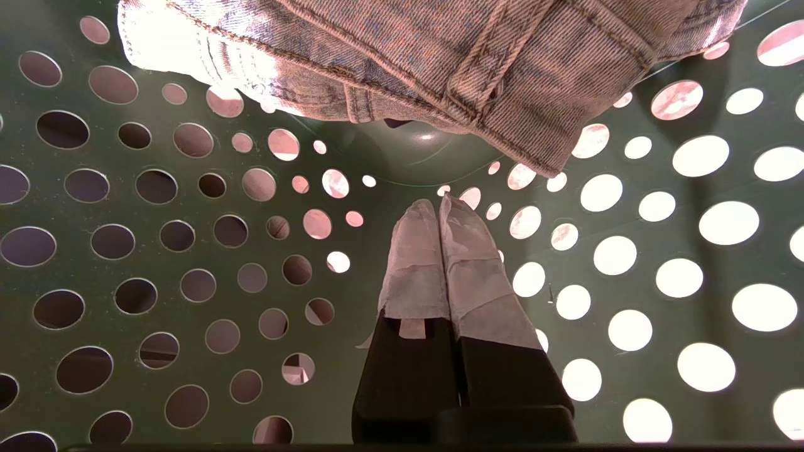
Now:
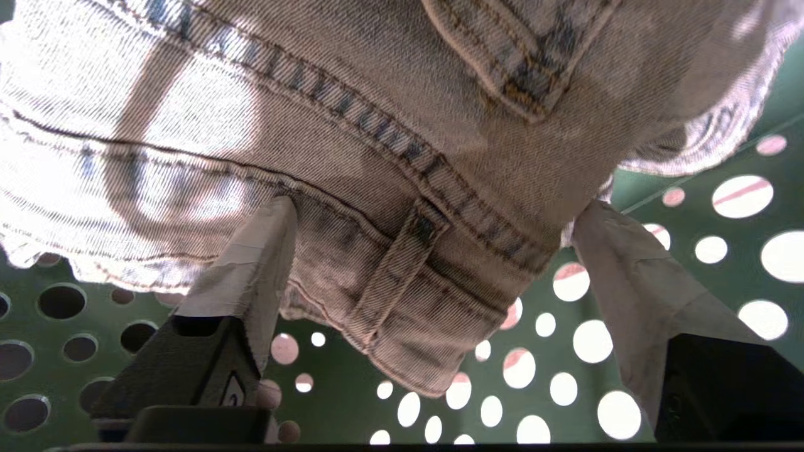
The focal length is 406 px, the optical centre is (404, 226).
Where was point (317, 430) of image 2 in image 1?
[365, 265]
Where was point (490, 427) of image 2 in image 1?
[561, 252]
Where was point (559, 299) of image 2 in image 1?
[658, 121]
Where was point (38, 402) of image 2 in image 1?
[98, 178]
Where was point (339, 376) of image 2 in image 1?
[389, 218]
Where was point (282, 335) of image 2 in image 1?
[333, 171]
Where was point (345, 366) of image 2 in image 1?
[396, 210]
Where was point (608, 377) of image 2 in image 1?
[717, 189]
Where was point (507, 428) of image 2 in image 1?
[582, 251]
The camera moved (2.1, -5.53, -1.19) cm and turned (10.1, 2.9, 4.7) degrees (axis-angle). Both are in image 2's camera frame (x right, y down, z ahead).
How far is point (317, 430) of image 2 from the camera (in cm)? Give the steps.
Same point in image 1: (365, 265)
Lens distortion: small
Without the rotation = (365, 265) rotated by (-10.1, -2.9, -4.7) degrees = (349, 344)
Parallax in y = 344 - 430 = -86 px
Pixels from centre = 344 - 226 = 118 px
Depth = (focal length * move down - pixels from centre * move ahead) / parallax = (406 * (-5.53) - 118 * (-1.19)) / (-86) = (-2245.18 - (-140.42)) / (-86) = -2104.76 / (-86) = 24.5 cm
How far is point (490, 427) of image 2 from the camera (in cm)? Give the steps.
Same point in image 1: (561, 252)
Lens distortion: small
Without the rotation = (561, 252) rotated by (-10.1, -2.9, -4.7) degrees = (546, 312)
Parallax in y = 312 - 427 = -115 px
Pixels from centre = 312 - 226 = 86 px
Depth = (focal length * move down - pixels from centre * move ahead) / parallax = (406 * (-5.53) - 86 * (-1.19)) / (-115) = (-2245.18 - (-102.34)) / (-115) = -2142.84 / (-115) = 18.6 cm
